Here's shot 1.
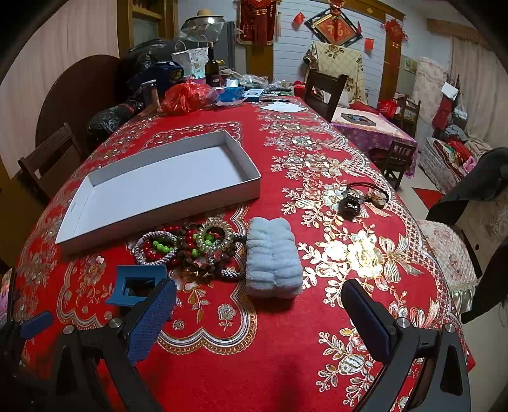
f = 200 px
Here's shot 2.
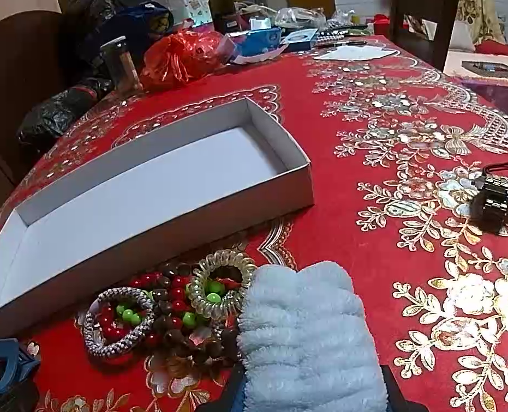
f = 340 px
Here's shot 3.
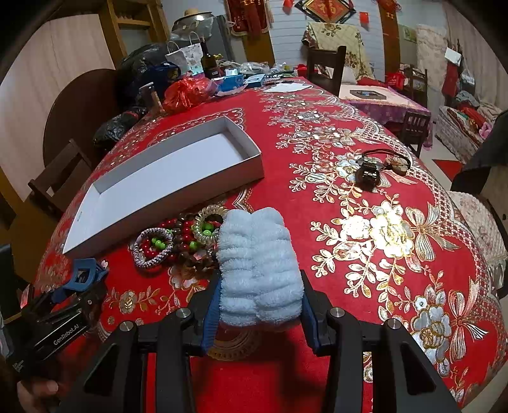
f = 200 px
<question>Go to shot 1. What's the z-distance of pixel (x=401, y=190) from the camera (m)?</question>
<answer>Its depth is about 1.545 m.</answer>
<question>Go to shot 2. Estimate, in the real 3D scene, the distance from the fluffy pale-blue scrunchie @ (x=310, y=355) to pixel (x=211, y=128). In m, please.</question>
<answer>I get 0.340 m.</answer>
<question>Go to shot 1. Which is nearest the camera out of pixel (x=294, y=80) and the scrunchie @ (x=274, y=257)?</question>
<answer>It's the scrunchie @ (x=274, y=257).</answer>
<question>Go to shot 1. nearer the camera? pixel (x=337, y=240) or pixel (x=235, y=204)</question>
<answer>Pixel (x=337, y=240), it seems.</answer>
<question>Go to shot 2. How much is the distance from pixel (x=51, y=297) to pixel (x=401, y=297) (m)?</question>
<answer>Roughly 0.243 m in a straight line.</answer>
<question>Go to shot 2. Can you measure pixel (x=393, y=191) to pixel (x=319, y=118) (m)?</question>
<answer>The distance is about 0.169 m.</answer>
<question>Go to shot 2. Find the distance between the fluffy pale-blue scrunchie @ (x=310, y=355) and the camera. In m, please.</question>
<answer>Its depth is about 0.096 m.</answer>
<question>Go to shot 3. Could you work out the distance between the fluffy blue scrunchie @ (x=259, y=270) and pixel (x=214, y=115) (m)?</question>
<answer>Around 0.511 m, point to point.</answer>
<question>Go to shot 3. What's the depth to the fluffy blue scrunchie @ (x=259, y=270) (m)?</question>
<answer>It's 0.102 m away.</answer>
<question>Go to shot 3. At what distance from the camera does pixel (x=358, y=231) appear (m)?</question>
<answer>Somewhere near 0.167 m.</answer>
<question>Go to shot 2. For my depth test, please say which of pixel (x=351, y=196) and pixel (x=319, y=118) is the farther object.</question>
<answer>My answer is pixel (x=319, y=118).</answer>
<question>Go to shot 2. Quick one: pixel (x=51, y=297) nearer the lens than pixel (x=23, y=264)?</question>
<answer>yep</answer>
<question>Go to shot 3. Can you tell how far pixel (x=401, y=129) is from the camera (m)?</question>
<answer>Estimated at 1.241 m.</answer>
